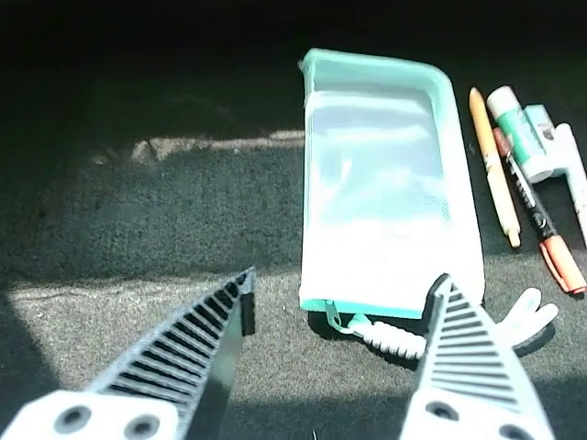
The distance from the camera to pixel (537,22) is 41.2 centimeters.
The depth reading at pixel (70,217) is 31.4 centimeters.
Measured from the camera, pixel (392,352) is 26.7 centimeters away.
